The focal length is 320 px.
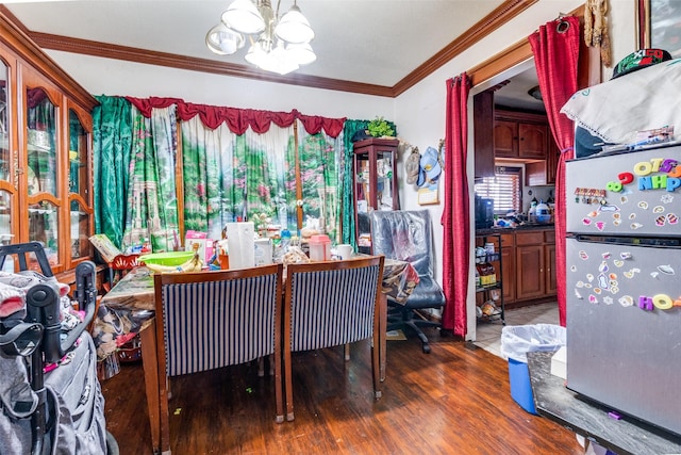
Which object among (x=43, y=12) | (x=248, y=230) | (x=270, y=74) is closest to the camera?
(x=248, y=230)

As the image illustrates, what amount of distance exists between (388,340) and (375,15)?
8.36 feet

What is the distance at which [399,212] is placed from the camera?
3.15 meters

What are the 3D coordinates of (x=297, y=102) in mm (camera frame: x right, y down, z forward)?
(-453, -1309, 3385)

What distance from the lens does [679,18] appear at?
1380 millimetres

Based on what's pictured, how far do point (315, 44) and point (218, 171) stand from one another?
1421mm

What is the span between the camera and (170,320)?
1.39m

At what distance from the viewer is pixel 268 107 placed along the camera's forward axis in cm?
328

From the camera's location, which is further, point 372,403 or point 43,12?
point 43,12

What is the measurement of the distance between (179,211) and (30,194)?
1.12m

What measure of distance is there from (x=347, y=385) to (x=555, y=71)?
226cm

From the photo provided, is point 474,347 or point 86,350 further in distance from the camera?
point 474,347

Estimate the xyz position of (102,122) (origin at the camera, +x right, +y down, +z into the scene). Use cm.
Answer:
(-197, -87, 266)

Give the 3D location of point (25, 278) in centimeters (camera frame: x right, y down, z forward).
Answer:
(-91, 15, 93)

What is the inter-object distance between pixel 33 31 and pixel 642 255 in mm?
3961

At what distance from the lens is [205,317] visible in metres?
1.44

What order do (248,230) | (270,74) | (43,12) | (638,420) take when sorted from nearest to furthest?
(638,420), (248,230), (43,12), (270,74)

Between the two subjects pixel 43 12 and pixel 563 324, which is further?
pixel 43 12

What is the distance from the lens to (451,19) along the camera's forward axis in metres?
2.43

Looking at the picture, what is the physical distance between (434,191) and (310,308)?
191 cm

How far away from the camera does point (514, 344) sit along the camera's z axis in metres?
1.80

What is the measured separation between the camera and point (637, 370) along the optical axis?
3.30 ft

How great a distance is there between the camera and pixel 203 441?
1531 millimetres
